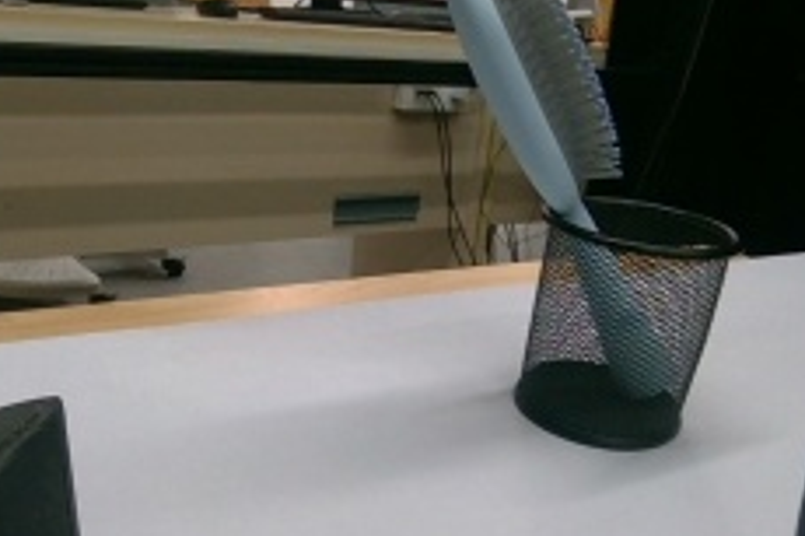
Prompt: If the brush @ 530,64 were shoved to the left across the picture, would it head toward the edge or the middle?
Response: The middle.

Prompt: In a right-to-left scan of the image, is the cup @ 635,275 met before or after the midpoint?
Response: Before.

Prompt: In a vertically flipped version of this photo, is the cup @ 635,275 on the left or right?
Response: Right.

